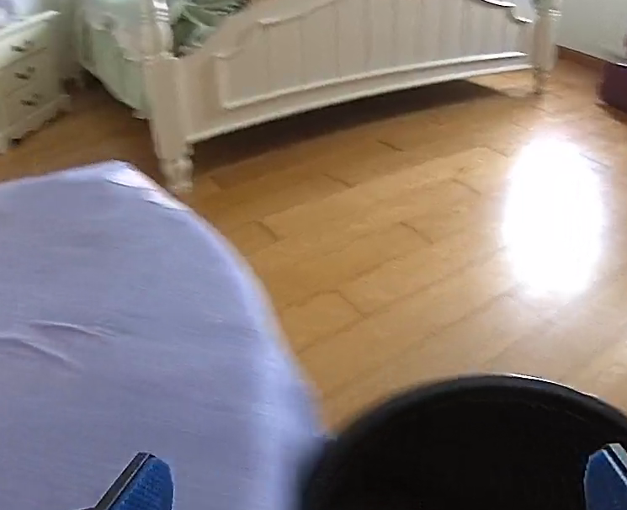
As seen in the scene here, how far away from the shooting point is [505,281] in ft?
3.789

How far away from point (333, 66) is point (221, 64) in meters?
0.429

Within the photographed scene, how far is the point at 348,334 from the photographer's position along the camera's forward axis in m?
1.046

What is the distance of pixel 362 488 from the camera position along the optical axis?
354 mm

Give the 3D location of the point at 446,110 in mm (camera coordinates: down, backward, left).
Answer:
(-641, -2147, -563)

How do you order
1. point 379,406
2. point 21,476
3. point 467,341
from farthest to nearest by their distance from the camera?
point 467,341
point 379,406
point 21,476

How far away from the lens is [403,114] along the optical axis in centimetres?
211.7

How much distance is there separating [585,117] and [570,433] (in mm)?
2246

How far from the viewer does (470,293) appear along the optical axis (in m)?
1.131

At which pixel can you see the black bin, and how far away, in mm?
(474, 423), 350 mm

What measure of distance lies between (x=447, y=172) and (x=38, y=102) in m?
2.168

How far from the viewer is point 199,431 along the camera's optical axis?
0.644 ft

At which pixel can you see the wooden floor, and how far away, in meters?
[432, 221], 1.395 meters

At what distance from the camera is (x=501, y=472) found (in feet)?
1.214

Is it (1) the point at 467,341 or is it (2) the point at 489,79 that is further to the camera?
(2) the point at 489,79

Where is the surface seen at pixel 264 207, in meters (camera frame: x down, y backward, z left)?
(-0.140, -1.511, 0.144)

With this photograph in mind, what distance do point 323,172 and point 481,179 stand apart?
51.6 centimetres

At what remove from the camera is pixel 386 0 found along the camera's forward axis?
1724mm

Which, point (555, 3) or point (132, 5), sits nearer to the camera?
point (132, 5)
